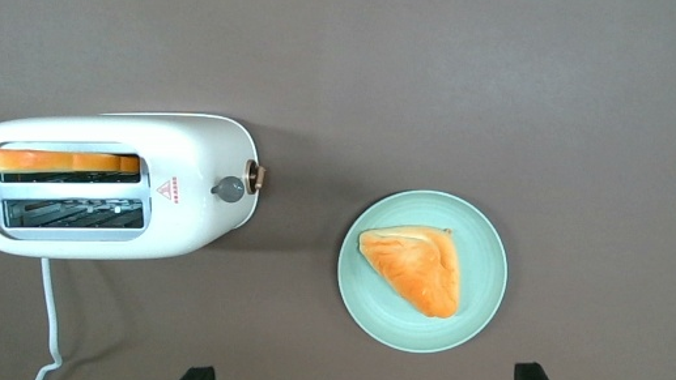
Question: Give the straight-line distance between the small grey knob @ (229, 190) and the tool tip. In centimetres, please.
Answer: It's 34.2 centimetres.

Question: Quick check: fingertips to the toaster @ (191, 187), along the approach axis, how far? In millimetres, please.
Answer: The toaster @ (191, 187): 294 millimetres.

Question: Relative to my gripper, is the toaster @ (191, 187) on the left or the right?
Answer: Easy: left.

